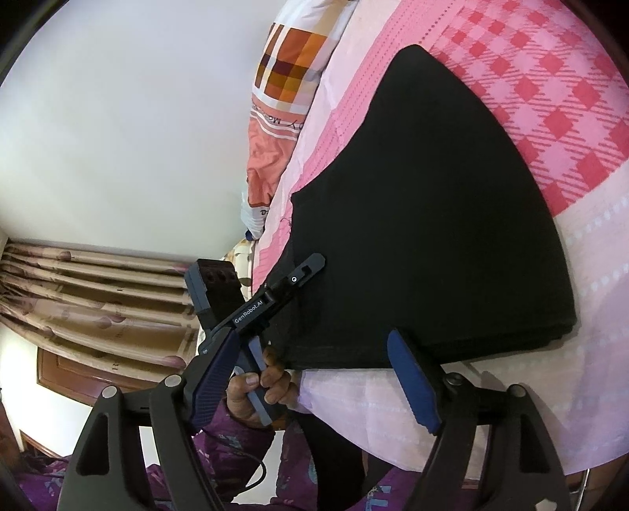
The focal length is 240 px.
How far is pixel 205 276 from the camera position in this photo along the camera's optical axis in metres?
0.265

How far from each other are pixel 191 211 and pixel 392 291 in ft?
3.354

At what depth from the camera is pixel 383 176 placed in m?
0.164

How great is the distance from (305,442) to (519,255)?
15.79 inches

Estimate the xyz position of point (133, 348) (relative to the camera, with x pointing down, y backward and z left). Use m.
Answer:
(0.436, -0.996, 0.953)

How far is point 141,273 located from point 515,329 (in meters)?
1.480

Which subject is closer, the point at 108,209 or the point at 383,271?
the point at 383,271

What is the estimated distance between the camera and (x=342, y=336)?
20.0 cm

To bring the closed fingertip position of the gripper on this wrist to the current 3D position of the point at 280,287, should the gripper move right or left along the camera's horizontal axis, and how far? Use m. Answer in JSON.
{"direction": "left", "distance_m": 0.032}

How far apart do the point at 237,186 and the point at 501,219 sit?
0.895m

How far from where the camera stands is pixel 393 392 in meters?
0.142

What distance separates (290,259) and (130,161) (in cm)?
80.2

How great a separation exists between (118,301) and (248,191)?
1.055m

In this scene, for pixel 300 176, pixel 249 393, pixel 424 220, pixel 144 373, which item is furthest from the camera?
pixel 144 373

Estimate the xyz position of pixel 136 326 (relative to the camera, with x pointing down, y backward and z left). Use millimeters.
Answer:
(335, -1080, 982)

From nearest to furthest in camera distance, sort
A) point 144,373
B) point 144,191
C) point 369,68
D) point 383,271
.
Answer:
point 383,271 → point 369,68 → point 144,191 → point 144,373

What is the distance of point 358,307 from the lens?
18.5 centimetres

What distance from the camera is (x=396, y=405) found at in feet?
0.451

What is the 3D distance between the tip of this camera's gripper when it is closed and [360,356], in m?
0.062

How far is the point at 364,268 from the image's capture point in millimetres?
183

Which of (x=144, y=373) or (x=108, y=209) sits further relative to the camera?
(x=144, y=373)

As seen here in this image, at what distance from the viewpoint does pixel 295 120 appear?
1.506 feet

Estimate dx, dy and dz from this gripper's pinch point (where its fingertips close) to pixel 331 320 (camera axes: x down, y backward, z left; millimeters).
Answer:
(13, -94, -18)

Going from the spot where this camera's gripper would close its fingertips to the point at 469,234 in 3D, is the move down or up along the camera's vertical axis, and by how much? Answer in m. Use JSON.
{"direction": "up", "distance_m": 0.052}

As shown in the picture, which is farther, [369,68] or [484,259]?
[369,68]

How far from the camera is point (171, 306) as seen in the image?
45.39 inches

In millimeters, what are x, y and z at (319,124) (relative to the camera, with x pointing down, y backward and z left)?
(-239, -359, -13)
